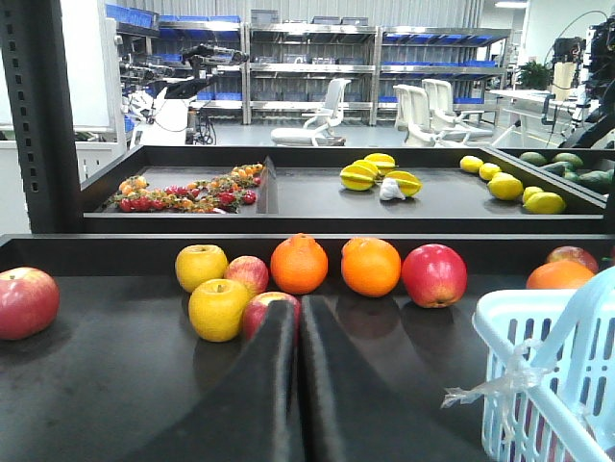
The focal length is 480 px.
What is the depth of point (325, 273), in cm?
74.5
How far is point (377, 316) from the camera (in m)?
0.695
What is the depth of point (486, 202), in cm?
123.6
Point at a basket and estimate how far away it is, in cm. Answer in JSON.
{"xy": [573, 321], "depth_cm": 30.6}
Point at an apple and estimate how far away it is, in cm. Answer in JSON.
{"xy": [29, 291], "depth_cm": 60.0}
